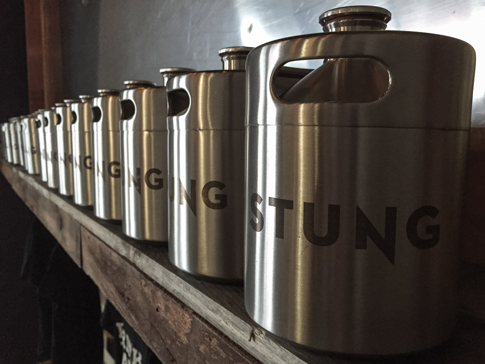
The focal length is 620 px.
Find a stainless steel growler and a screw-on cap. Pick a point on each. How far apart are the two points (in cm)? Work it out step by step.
Stainless steel growler: at (358, 186), depth ~ 35.1 cm
Screw-on cap: at (355, 18), depth ~ 37.8 cm
Offset across the image ~ 10.2 cm
Depth offset = 37.8 - 35.1 = 2.7 cm
Total distance = sqrt(offset across the image**2 + depth offset**2) = sqrt(10.2**2 + 2.7**2) = 10.6 cm
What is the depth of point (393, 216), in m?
0.353
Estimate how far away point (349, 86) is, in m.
0.367
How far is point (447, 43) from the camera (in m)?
0.351
